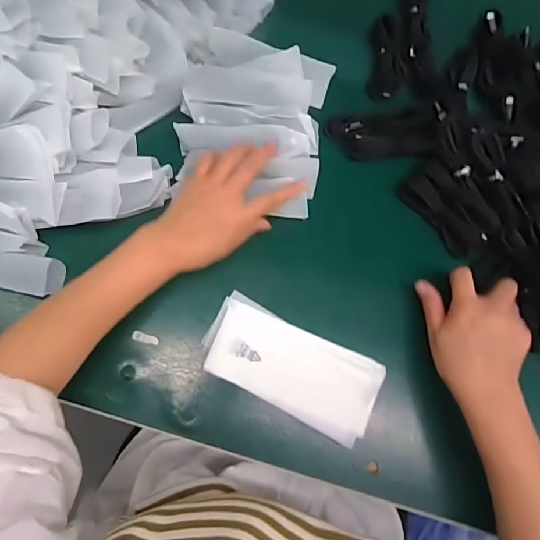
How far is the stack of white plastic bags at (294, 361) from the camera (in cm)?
45.1
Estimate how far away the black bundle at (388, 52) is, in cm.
53.6
